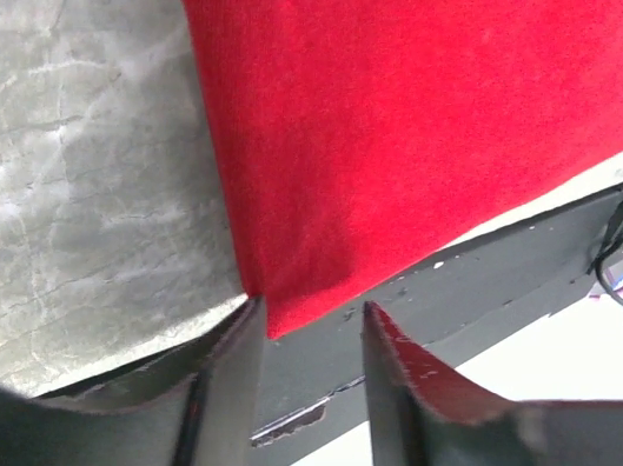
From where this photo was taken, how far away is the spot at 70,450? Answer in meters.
0.046 meters.

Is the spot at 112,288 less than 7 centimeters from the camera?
No.

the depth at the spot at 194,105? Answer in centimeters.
11.4 centimeters.

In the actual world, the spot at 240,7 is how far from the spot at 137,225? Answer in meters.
0.060 meters.

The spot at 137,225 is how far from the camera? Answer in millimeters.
123 millimeters.

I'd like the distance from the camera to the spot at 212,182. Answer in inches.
5.1 inches.

